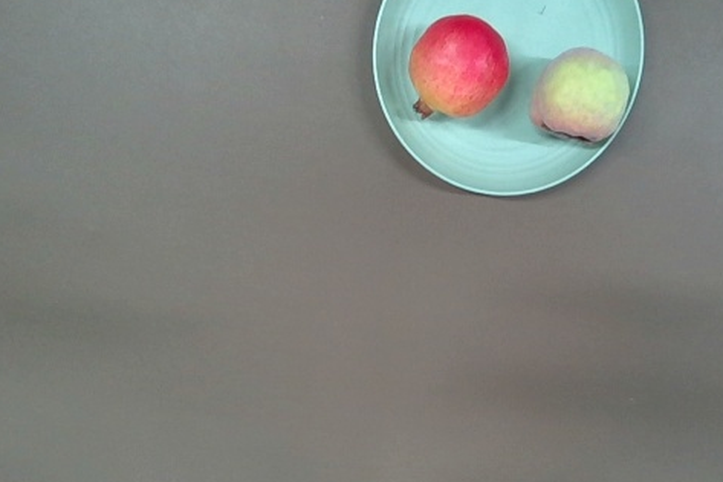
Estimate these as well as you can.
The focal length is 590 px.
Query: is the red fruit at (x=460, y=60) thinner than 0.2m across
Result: yes
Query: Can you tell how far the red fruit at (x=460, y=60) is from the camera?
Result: 44.5cm
